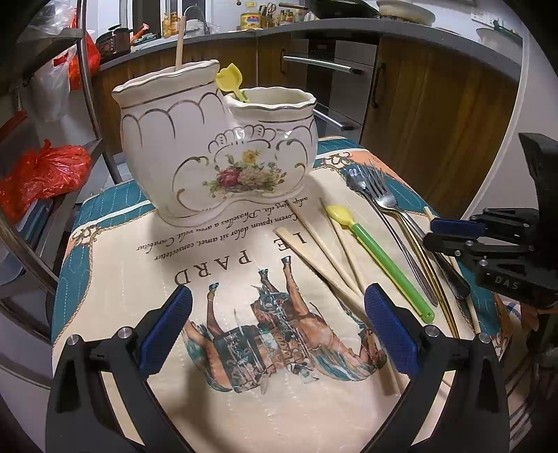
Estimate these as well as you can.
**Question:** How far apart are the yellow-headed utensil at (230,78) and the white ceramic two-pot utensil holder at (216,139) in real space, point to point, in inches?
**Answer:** Around 3.0 inches, point to point.

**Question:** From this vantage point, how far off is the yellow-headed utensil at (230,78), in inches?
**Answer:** It's roughly 6.2 inches from the lens.

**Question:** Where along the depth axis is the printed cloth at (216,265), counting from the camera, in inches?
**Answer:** Somewhere near 6.3 inches.

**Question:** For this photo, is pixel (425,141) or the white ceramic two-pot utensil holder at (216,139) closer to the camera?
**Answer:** The white ceramic two-pot utensil holder at (216,139) is closer to the camera.

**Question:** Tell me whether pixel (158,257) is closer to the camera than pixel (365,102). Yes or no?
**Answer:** yes

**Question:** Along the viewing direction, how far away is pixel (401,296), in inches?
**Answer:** Approximately 5.6 inches.

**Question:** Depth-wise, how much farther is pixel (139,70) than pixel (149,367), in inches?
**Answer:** About 31.7 inches further away.

